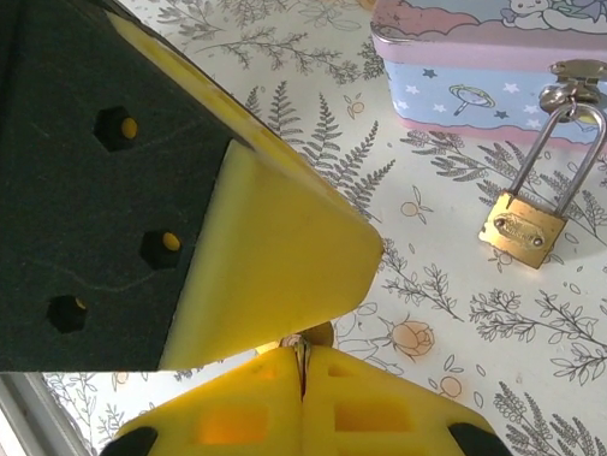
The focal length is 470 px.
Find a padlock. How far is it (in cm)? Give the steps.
Position in the image: (523, 230)
Opposite edges: (508, 253), (590, 105)
Apparent size = sqrt((590 - 508)**2 + (253 - 105)**2) = 169 px
Real size ~ 7.2 cm
Depth = focal length * real size / apparent size = 470 * 7.2 / 169 = 20.0 cm
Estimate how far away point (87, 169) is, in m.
0.063
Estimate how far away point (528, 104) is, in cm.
21.3
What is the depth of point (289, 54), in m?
0.318
